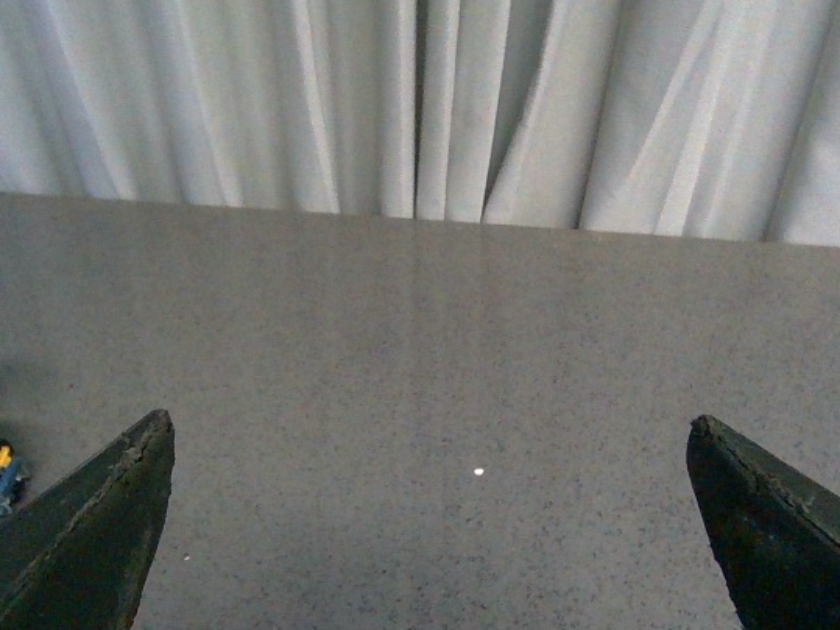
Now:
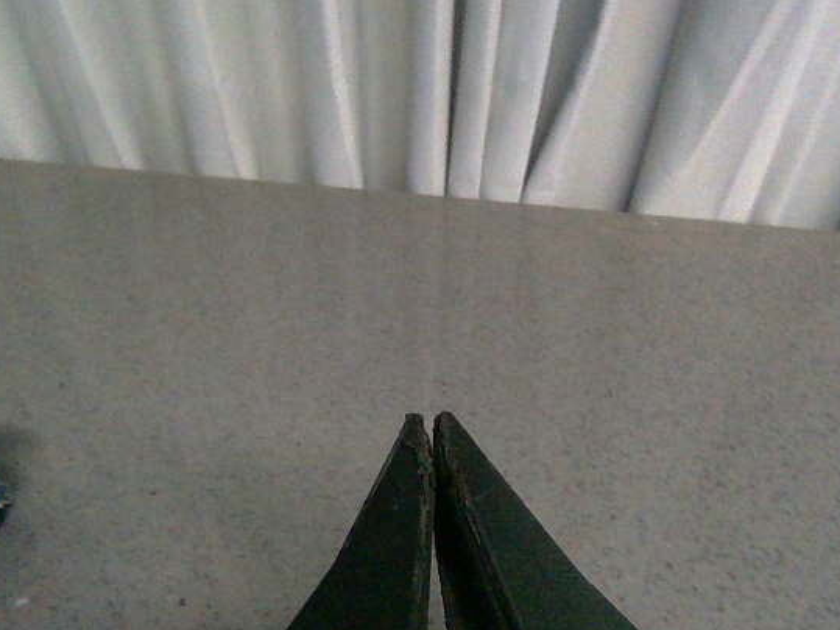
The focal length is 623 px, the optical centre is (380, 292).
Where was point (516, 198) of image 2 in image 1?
[477, 219]
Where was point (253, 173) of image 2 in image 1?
[239, 203]
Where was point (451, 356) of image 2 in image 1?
[417, 353]
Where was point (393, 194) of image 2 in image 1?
[367, 217]
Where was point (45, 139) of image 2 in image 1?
[47, 176]
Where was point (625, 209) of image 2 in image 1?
[574, 228]
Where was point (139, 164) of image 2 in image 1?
[134, 196]
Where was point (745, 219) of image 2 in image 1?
[678, 232]
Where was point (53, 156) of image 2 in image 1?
[54, 190]
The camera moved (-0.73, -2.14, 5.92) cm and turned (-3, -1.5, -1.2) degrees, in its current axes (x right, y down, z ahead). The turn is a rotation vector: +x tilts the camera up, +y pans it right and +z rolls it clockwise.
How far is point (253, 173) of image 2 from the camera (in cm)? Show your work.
In image 1: (239, 203)
Lens distortion: small
Without the rotation = (239, 203) rotated by (3, 1.5, 1.2) degrees = (257, 167)
Shift in y = 167 - 173 = -6 px, too small to triangulate
Estimated depth ≈ 68.5 cm
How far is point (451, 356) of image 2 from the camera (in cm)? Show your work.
In image 1: (417, 353)
Lens distortion: small
Without the rotation = (417, 353) rotated by (3, 1.5, 1.2) degrees = (432, 321)
Shift in y = 321 - 356 = -35 px
Pixels from centre = 321 - 292 = 29 px
Depth = (focal length · move down - pixels from centre · move ahead) / shift = (623 · (-2.14) - 29 · 5.92) / (-35) = (-1333.22 - 171.68) / (-35) = -1504.9 / (-35) = 43.0 cm
